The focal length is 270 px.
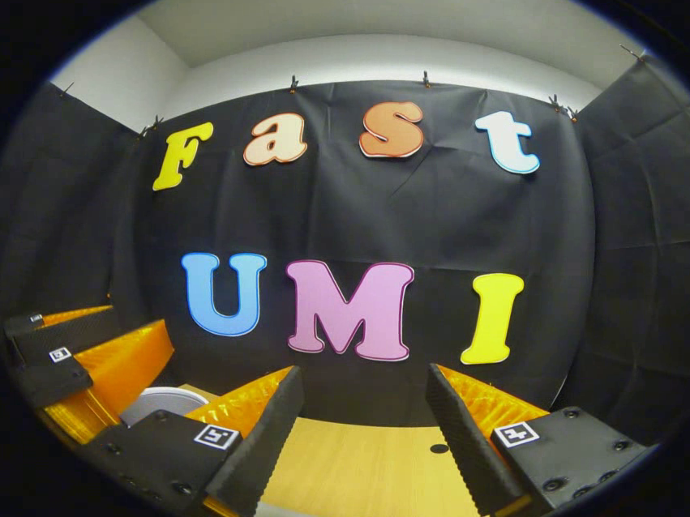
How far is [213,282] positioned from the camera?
64.1cm

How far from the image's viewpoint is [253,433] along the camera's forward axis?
0.07 m

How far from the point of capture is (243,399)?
10.1cm

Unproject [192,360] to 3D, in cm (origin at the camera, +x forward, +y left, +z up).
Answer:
(65.4, 48.2, -35.4)

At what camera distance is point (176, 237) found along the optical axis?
2.140 feet

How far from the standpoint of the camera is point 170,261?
0.66 metres

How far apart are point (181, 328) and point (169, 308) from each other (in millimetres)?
79

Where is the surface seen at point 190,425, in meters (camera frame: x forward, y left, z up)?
(0.064, 0.059, -0.069)

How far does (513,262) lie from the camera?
0.50 meters

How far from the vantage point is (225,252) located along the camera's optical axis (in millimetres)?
632

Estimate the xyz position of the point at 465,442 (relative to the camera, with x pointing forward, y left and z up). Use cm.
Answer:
(7.0, -4.6, -8.3)

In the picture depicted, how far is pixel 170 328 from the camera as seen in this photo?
662 millimetres

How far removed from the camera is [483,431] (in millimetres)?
67
